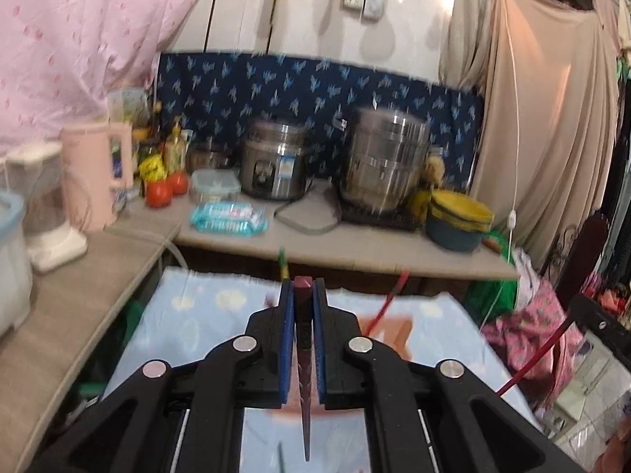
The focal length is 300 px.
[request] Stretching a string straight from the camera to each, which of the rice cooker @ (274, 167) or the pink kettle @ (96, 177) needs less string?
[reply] The pink kettle
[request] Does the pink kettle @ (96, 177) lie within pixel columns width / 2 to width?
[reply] No
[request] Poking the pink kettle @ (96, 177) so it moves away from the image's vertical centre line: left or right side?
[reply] Right
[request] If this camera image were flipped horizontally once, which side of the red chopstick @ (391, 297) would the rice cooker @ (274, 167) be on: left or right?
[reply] Right
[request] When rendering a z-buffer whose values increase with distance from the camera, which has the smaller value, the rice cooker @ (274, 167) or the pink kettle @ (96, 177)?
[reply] The pink kettle
